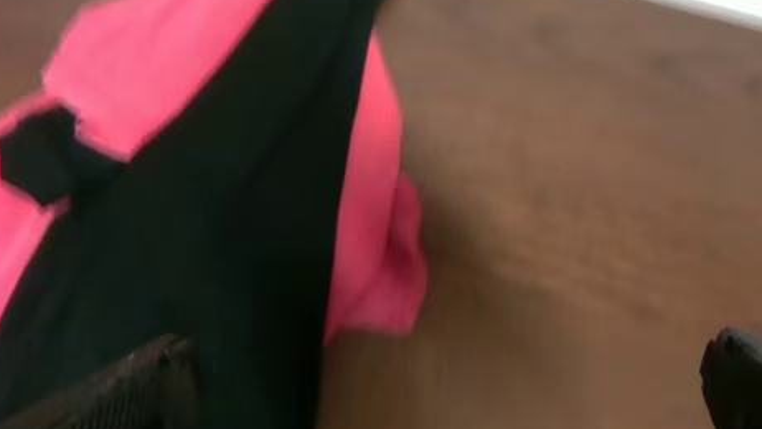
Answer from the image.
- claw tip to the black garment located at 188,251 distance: 23.5 cm
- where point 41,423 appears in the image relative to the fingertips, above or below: below
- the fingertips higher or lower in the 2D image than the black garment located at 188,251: lower
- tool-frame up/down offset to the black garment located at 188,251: down by 9.2 cm
